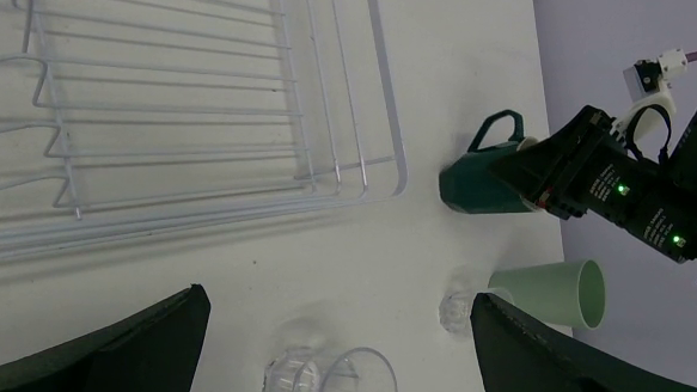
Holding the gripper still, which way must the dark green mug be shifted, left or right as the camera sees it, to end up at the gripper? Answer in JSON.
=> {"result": "left"}
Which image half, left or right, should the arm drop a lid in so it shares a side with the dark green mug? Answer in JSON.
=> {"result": "right"}
